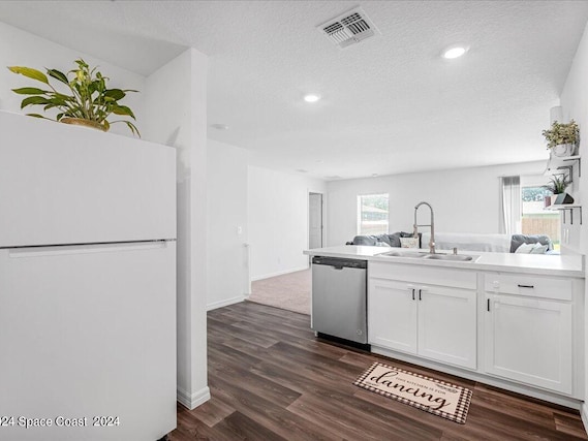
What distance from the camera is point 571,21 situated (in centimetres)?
165

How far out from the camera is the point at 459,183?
6.59 m

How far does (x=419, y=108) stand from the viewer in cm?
302

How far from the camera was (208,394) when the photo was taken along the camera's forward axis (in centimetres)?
208

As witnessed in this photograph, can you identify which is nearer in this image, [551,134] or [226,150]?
[551,134]

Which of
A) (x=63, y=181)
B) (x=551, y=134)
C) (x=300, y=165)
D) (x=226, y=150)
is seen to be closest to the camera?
(x=63, y=181)

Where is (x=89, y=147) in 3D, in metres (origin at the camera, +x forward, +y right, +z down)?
(1.45, -0.97, -0.35)

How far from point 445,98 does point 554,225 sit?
4.95 metres

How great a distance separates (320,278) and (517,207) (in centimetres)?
538

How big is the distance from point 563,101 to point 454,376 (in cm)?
253

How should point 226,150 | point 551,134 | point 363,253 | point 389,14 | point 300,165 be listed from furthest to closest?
point 300,165 > point 226,150 > point 363,253 > point 551,134 > point 389,14

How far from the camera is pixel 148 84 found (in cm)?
242

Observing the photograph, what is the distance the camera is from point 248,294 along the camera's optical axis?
190 inches

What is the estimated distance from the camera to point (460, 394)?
2035mm

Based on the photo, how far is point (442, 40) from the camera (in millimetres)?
1864

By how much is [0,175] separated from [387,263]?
252 cm

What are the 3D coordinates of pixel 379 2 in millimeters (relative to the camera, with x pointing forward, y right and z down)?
(1562, 460, -1163)

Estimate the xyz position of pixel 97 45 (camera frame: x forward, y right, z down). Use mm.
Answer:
(2040, -1306, -1166)

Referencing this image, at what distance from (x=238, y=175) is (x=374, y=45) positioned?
3095mm

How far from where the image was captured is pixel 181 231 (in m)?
2.08

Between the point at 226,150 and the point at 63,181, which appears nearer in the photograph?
the point at 63,181

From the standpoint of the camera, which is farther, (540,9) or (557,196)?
(557,196)

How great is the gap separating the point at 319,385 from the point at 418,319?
971mm
